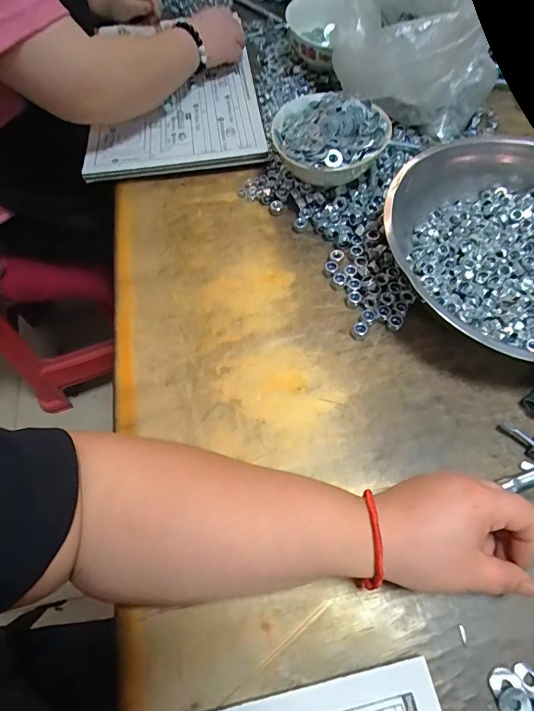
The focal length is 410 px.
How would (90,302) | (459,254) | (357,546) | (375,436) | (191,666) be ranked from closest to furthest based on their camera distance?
(357,546)
(191,666)
(375,436)
(459,254)
(90,302)

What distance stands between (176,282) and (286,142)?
0.655ft

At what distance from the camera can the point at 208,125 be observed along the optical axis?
57.3 cm

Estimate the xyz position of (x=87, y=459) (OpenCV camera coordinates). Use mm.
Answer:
(-121, 70, 276)

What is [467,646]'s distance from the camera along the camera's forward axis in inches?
11.47

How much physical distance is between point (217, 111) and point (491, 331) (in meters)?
0.481

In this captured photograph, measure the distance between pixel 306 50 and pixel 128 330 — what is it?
1.634ft

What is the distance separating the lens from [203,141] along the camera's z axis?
549mm

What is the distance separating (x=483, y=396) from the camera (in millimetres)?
380

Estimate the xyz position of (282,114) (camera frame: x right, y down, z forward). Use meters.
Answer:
(0.018, -0.284, 0.483)

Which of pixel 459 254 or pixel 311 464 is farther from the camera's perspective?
pixel 459 254

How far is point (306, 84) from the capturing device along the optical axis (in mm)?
631

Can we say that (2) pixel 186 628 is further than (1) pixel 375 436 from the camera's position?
No

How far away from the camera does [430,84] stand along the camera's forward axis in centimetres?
49.3

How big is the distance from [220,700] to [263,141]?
0.595 meters

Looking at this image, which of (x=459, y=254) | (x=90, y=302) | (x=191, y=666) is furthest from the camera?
(x=90, y=302)

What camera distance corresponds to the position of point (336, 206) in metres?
0.483

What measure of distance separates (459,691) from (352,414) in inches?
8.18

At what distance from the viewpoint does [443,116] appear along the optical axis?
0.531 meters

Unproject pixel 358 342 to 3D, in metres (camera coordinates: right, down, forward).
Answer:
(0.092, -0.013, 0.412)

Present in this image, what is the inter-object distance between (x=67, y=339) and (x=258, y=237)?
0.917 m

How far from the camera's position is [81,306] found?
111.4 cm

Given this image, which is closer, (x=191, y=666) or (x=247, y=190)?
(x=191, y=666)
